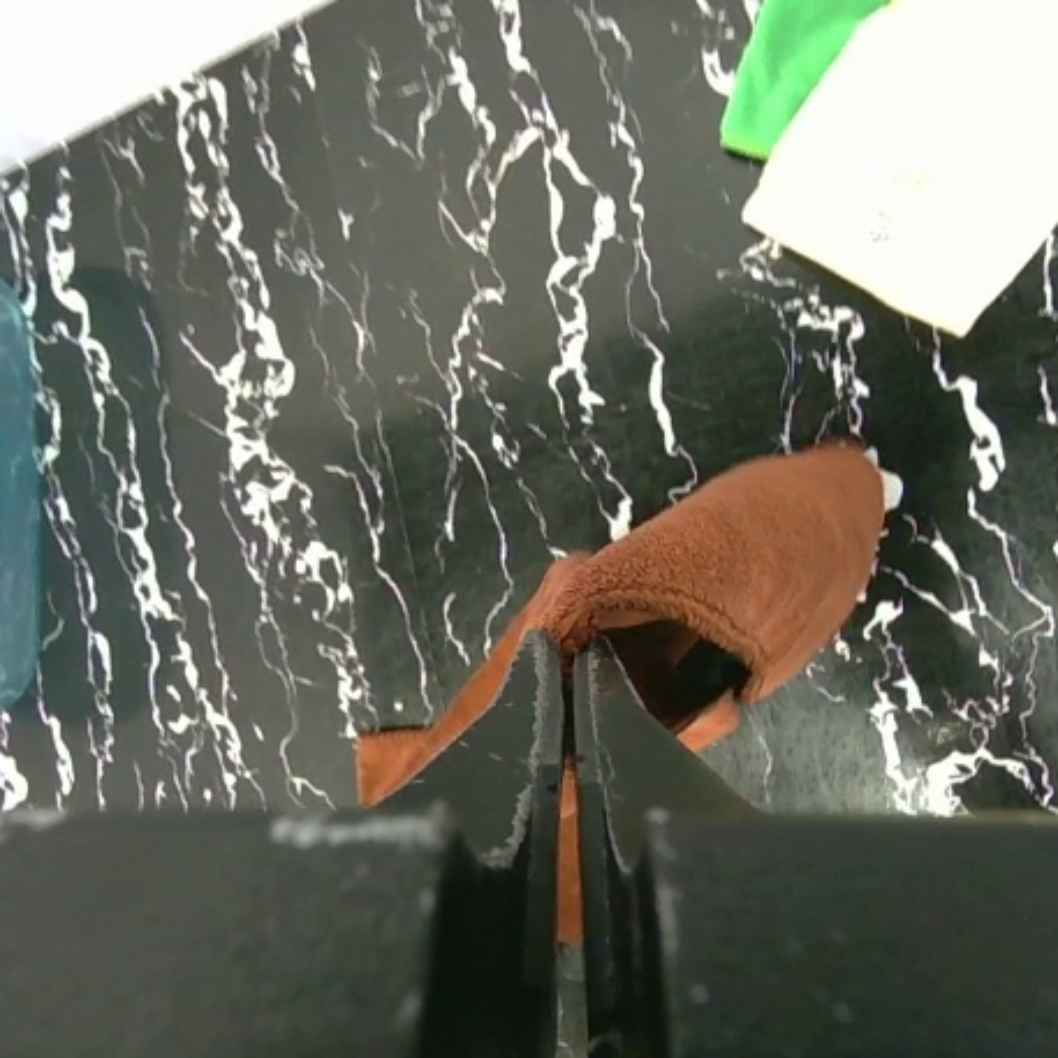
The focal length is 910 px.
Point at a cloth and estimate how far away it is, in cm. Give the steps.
Position in the image: (809, 17)
Endpoints: (757, 15), (826, 69)
Apparent span = √((826 − 757)² + (69 − 15)²) = 88 px
Real span ≈ 4.3 cm
Depth = focal length × real span ÷ apparent span = 910 × 4.3 ÷ 88 = 44.5 cm
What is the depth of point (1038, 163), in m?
0.398
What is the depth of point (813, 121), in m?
0.425
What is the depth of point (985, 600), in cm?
41.5
